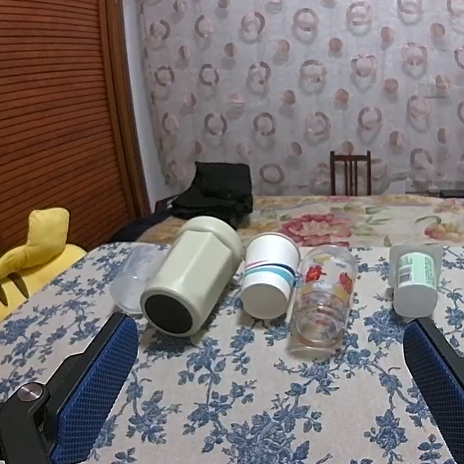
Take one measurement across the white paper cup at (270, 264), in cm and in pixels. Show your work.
Physical size ≈ 10.3 cm
Endpoints: (258, 319), (278, 233)
Apparent size = √((278 - 258)² + (319 - 233)²) = 88 px
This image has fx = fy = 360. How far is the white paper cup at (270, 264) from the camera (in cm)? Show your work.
Distance from the camera = focal length × physical size / apparent size = 360 × 10.3 / 88 = 42.1 cm
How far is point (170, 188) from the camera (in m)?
2.474
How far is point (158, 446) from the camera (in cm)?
23.1
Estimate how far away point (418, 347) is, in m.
0.101
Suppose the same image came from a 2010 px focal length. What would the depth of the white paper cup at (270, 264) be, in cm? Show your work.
Distance from the camera = focal length × physical size / apparent size = 2010 × 10.3 / 88 = 235.3 cm
